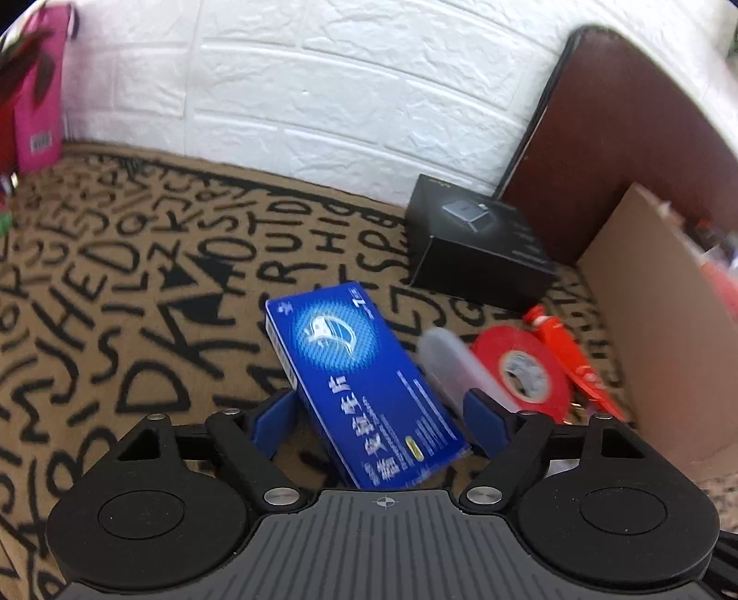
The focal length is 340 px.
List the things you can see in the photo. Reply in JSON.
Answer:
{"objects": ["blue box", "black box", "red tape roll", "whitish translucent tube-shaped object", "slim red object", "cardboard box", "dark brown panel", "pink object", "letter-patterned surface", "white brick-patterned wall", "gripper"]}
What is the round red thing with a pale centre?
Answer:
It looks like a roll of red tape.
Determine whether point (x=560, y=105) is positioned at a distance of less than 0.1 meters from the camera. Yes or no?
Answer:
no
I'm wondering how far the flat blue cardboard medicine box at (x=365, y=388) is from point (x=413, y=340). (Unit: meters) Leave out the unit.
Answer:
0.063
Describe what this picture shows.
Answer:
A black gripper with blue fingertips reaches toward several small items, including boxes and a roll of tape, on a brown surface printed with black letters in front of a white brick-patterned wall.
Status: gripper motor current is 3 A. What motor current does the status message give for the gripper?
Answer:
The gripper motor current is 3 A.
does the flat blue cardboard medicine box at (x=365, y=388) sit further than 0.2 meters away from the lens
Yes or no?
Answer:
no
